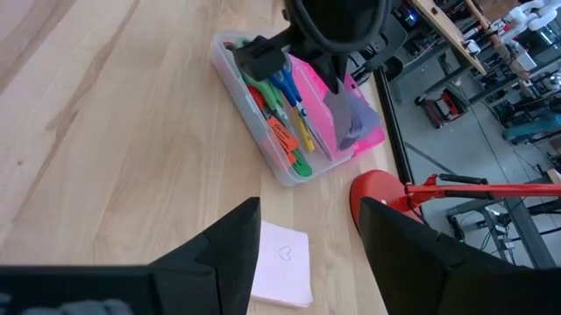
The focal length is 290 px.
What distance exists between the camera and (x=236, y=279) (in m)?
0.072

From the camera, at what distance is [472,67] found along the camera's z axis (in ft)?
9.247

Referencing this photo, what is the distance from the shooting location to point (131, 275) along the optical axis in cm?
3.5

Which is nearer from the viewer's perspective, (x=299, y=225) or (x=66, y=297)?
(x=66, y=297)

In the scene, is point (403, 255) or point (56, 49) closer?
point (403, 255)

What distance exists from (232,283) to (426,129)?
11.491ft

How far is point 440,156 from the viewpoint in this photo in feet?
9.955

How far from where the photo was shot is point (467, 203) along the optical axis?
8.321 ft

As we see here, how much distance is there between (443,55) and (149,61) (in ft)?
12.420

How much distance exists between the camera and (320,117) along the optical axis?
0.412 m

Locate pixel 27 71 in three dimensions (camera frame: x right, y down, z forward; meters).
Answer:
(-0.209, -0.072, 0.231)

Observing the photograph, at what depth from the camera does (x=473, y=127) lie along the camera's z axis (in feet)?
14.005

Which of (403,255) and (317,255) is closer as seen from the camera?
(403,255)

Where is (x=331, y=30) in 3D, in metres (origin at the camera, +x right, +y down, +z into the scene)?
(0.042, -0.110, 0.240)

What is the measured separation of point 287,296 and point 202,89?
9.60 inches

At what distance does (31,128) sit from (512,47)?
399.0 cm

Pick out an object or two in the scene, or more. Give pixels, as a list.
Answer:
- clear plastic box (250, 131)

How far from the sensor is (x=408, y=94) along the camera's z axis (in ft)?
10.912
